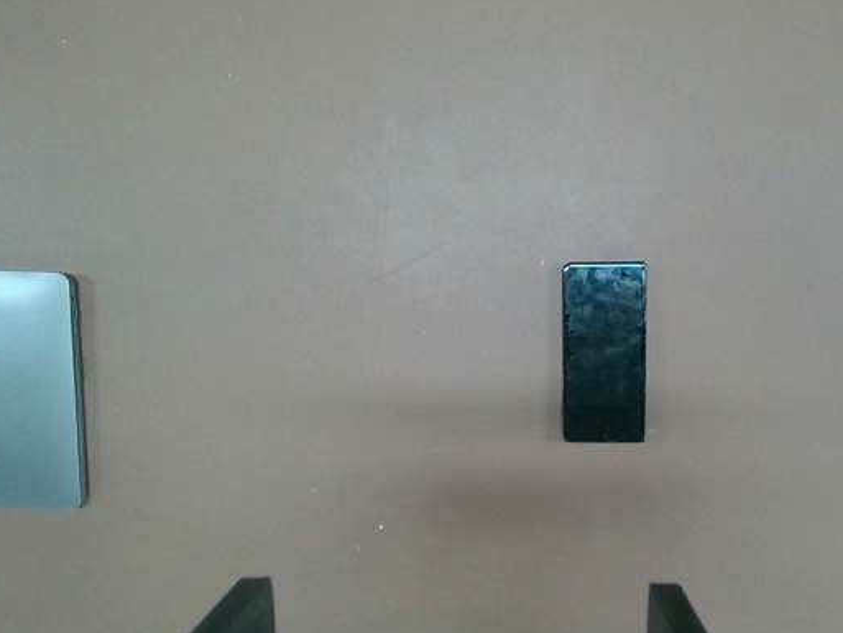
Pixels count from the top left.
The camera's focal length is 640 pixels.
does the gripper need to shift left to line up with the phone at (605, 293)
no
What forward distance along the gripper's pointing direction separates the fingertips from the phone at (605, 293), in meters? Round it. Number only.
0.39
